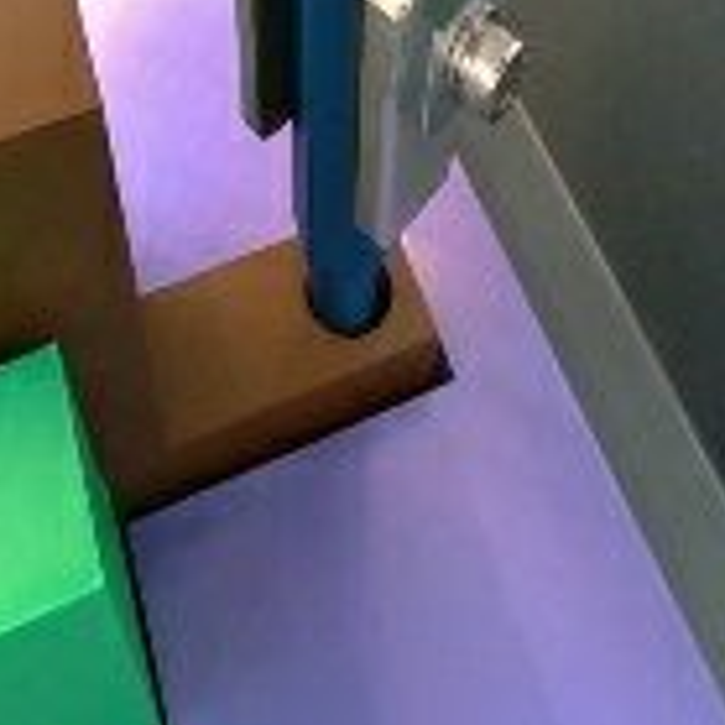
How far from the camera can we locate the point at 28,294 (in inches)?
4.55

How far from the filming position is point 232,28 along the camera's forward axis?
225 millimetres

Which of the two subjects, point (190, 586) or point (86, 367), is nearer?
point (86, 367)

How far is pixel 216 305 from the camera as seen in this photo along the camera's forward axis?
0.580ft

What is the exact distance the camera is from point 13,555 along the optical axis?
0.106 m

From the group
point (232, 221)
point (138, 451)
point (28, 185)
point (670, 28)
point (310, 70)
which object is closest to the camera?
point (28, 185)

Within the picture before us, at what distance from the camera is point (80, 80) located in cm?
10.3

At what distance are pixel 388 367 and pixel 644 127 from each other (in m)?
0.121

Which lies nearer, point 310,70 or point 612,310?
point 310,70

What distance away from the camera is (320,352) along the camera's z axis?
6.88 inches

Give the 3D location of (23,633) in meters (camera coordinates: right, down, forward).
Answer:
(-0.044, 0.027, 0.105)

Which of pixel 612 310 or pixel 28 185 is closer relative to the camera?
pixel 28 185

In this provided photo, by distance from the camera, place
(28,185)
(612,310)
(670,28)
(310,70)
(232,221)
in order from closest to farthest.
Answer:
(28,185) < (310,70) < (232,221) < (670,28) < (612,310)

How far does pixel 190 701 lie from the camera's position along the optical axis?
15.1cm

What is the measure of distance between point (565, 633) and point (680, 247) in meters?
0.117

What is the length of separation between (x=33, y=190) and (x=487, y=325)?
11.2 centimetres

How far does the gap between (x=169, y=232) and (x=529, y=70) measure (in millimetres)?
152

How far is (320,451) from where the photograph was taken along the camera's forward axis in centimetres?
17.3

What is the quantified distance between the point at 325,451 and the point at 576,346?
109 mm

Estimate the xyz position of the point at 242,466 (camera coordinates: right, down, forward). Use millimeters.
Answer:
(-26, 17, 177)

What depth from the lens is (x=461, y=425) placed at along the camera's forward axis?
178 mm

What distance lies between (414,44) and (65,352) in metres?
0.065

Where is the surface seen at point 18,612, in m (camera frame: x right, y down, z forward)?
(-0.045, 0.024, 0.103)
